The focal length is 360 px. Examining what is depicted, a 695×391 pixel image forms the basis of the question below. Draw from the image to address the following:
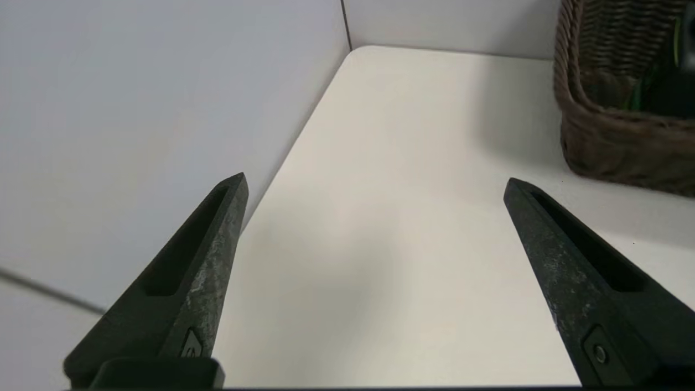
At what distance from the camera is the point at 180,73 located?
0.792 feet

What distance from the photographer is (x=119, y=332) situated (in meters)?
0.065

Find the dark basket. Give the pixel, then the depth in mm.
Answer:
(615, 150), 252 mm

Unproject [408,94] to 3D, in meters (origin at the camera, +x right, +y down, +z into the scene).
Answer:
(0.070, -0.116, 0.411)

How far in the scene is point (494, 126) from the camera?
0.361m

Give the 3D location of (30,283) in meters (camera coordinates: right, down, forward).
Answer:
(-0.165, 0.046, 0.184)

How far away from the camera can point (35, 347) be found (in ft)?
0.633

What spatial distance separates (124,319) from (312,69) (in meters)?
0.383

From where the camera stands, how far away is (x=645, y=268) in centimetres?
26.0

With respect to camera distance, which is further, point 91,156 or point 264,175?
point 264,175

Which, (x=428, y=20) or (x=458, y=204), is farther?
(x=428, y=20)

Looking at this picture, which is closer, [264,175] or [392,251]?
[392,251]

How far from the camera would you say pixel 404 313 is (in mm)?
273

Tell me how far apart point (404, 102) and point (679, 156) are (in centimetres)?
24.4

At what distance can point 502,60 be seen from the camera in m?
0.415

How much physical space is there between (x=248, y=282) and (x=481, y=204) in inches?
8.51

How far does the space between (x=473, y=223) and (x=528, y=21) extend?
0.783 ft

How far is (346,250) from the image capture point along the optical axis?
0.313 m
